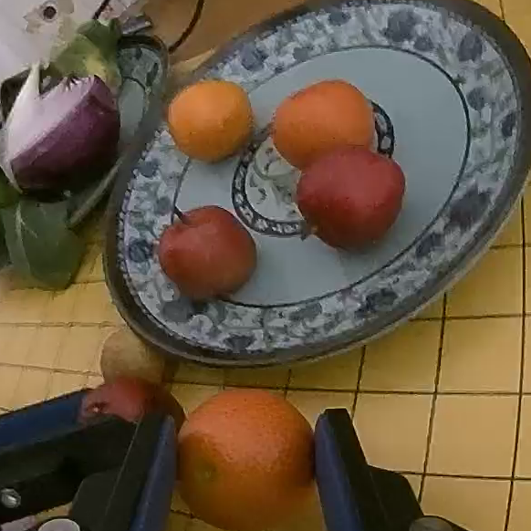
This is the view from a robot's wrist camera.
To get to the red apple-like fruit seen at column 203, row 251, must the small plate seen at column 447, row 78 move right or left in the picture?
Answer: left
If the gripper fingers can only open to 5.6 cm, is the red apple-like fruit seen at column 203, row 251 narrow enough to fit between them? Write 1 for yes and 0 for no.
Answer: 1
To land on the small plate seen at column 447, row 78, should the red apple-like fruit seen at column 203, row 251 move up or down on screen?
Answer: up
